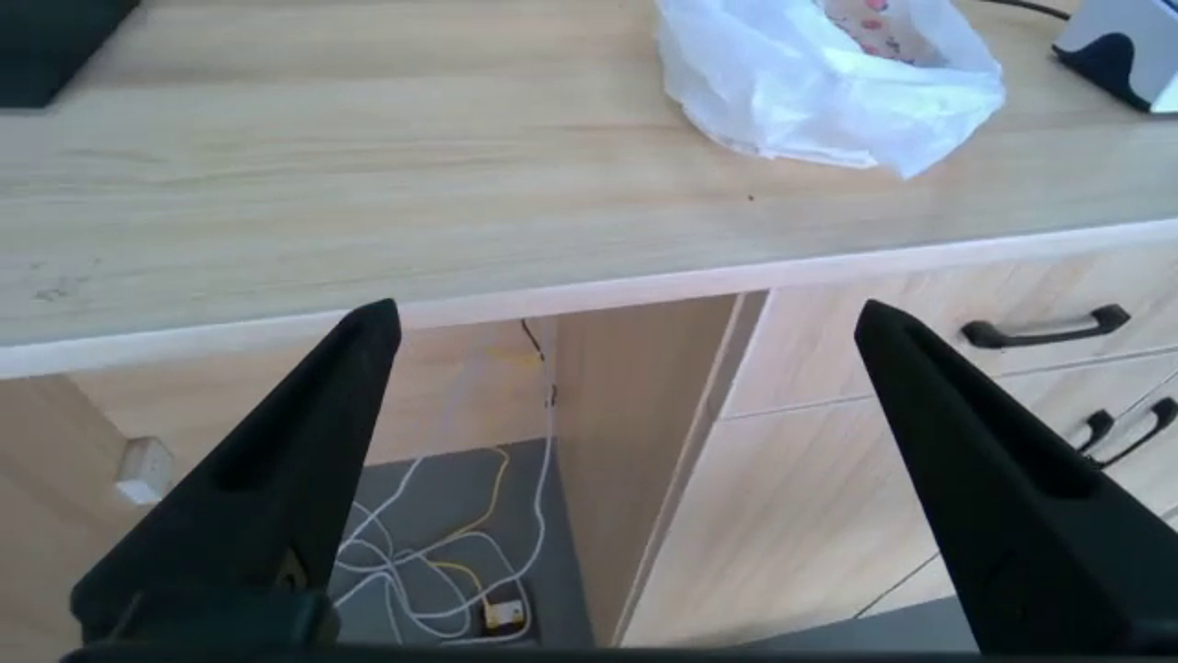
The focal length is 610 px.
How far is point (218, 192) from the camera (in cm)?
31.1
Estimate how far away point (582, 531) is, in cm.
104.2
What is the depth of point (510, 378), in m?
1.078
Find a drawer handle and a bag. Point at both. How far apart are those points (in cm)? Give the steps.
Drawer handle: at (987, 337), depth ≈ 39.6 cm
Bag: at (853, 83), depth ≈ 29.1 cm
Offset in the image plane ≈ 18.2 cm
Depth offset = 39.6 − 29.1 = 10.5 cm
Total distance = √(offset in the image plane² + depth offset²) = √(18.2² + 10.5²) = 21.0 cm
